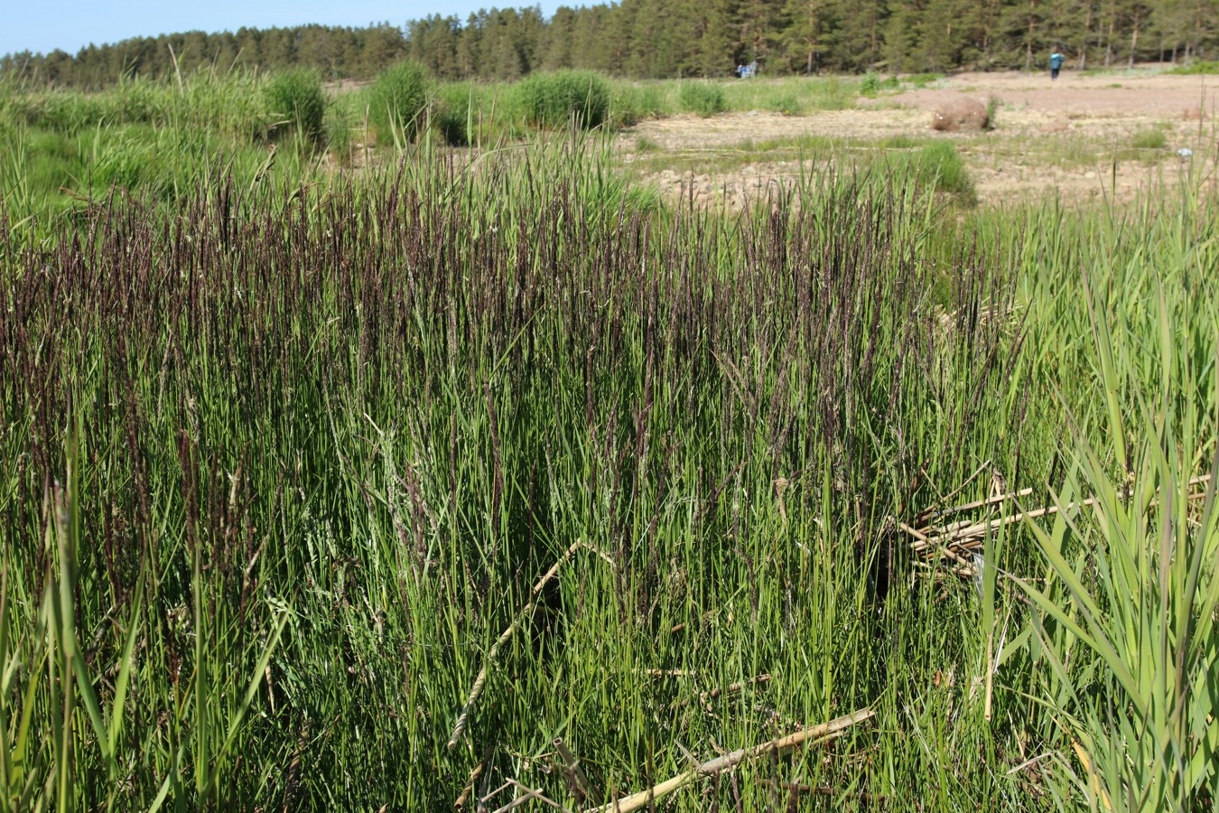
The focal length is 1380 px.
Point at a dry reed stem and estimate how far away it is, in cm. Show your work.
Pixel: (502, 640)
Opposite edges: (449, 747), (578, 540)
Size in pixels = √((578 - 449)² + (747 - 540)²) = 244 px
True size ≈ 35.0 cm
Depth = focal length · true size / size in pixels = 1380 · 35.0 / 244 = 198.0 cm
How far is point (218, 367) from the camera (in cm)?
242.4
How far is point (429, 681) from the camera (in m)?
1.98
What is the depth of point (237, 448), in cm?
234.5
